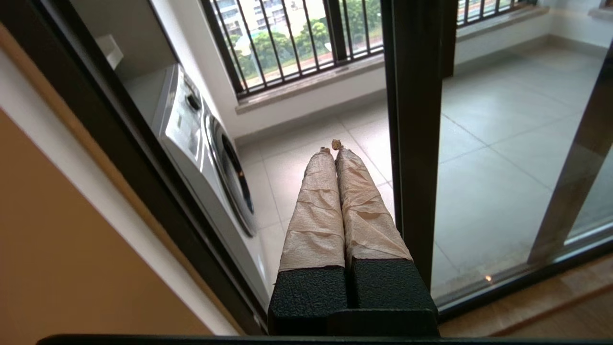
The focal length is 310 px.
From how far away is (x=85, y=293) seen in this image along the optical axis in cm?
31.3

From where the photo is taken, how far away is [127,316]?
0.345 meters

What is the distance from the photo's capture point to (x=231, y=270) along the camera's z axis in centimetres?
53.7

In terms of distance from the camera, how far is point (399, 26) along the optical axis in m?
0.423

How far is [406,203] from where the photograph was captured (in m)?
0.643

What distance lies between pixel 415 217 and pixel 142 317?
53.2 centimetres

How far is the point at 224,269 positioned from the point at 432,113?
426 millimetres

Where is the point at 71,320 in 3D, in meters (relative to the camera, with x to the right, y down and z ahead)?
(-0.243, 0.149, 0.318)

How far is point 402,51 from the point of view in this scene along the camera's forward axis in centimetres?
44.4

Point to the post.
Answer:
(414, 143)

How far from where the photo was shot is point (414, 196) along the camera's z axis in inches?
24.90

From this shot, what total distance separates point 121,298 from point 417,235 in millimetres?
585

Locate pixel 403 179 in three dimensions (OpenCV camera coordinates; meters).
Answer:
(0.186, 0.007, 0.604)

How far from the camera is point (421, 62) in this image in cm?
45.7
